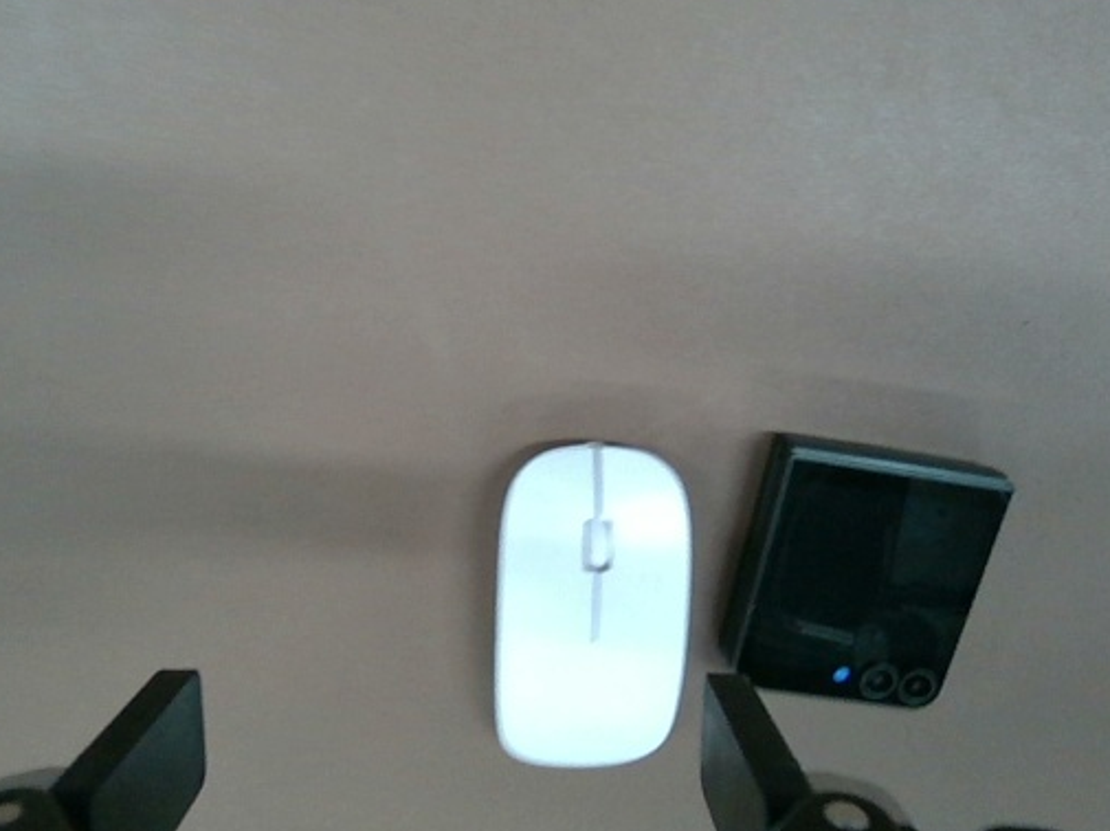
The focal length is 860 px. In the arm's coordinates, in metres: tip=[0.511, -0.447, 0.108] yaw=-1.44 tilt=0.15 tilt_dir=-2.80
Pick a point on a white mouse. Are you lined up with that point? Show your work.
White mouse: at (594, 530)
Spot straight below the gripper: (461, 515)
Offset right in the image ≈ 0.039 m
Offset up in the image ≈ 0.002 m
Image right, in the arm's axes = (cos(yaw), sin(yaw)) = (cos(-1.44), sin(-1.44)) = (0.130, -0.991)
Image up, in the arm's axes = (-sin(yaw), cos(yaw)) = (0.991, 0.130)
Move = offset right * image right + offset up * image up = 0.039 * (0.130, -0.991) + 0.002 * (0.991, 0.130) = (0.007, -0.038) m
New position = tip + move = (0.511, -0.447) + (0.007, -0.038) = (0.518, -0.485) m
Distance to move = sqrt(0.007^2 + (-0.038)^2) = 0.039 m
Lined up (within 0.02 m)? 0.039 >= 0.02, so no
